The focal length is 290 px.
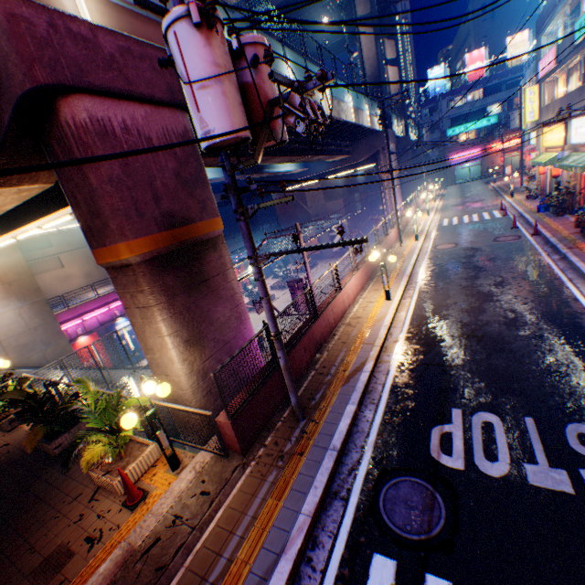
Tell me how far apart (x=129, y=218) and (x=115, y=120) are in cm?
203

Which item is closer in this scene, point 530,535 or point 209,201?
point 530,535

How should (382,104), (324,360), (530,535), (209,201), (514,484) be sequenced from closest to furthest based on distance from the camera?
(530,535)
(514,484)
(209,201)
(324,360)
(382,104)

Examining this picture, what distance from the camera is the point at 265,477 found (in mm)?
5945

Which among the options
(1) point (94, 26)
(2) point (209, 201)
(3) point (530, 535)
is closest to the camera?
(3) point (530, 535)

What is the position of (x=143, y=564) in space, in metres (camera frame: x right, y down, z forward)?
(-2.45, 4.46, 4.80)

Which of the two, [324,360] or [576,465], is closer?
[576,465]

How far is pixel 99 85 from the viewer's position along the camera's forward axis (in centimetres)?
577

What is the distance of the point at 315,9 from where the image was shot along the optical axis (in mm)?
33406

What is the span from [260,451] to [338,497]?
2013mm

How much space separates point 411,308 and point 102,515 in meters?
11.2

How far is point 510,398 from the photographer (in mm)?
6531

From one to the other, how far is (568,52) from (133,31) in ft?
73.0

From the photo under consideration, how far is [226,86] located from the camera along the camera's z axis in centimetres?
412

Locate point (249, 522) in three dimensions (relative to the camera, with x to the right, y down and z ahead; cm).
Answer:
(-75, 406, 517)

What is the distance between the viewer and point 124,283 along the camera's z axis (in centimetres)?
691

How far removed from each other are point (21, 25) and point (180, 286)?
17.1 ft

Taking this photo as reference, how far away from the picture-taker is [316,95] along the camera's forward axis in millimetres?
17031

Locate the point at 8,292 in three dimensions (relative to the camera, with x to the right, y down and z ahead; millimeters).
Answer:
(-16874, -27, 17391)

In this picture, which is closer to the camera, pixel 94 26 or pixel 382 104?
pixel 94 26

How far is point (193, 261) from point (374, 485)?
645 cm

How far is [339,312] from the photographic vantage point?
11.8 metres

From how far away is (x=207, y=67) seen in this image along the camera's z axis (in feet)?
13.1
